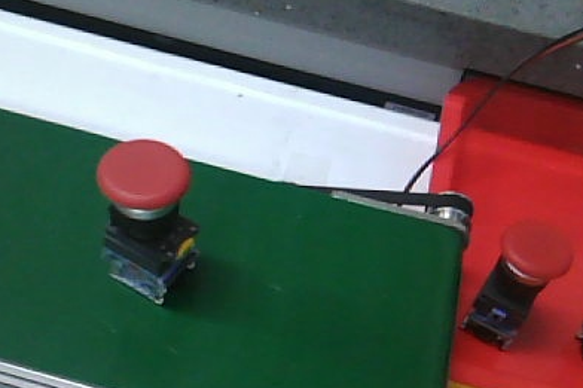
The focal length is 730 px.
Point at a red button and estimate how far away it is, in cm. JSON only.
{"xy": [142, 174], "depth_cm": 29.9}
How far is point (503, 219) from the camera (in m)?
0.495
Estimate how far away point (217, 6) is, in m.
0.518
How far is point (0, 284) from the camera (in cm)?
35.0
